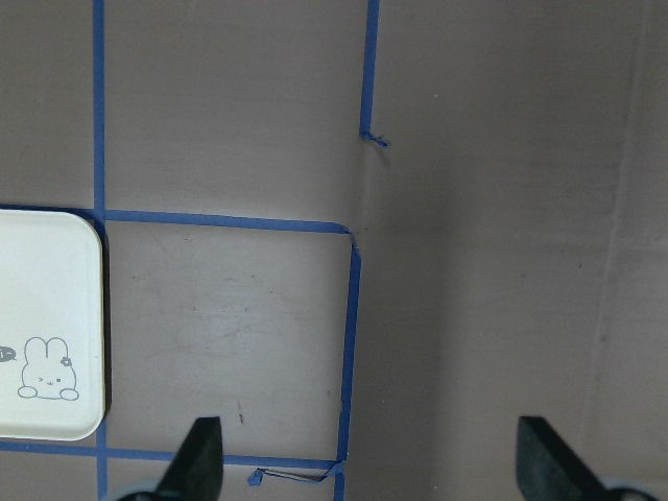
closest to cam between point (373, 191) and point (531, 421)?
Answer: point (531, 421)
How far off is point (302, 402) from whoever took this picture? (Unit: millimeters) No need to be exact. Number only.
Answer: 474
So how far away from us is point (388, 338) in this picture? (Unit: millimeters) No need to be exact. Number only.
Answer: 465
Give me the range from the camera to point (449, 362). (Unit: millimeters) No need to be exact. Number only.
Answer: 469
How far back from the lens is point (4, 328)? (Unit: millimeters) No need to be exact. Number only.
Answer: 460
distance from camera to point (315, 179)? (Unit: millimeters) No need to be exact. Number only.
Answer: 441
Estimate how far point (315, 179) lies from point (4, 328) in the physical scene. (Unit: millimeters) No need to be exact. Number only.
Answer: 330
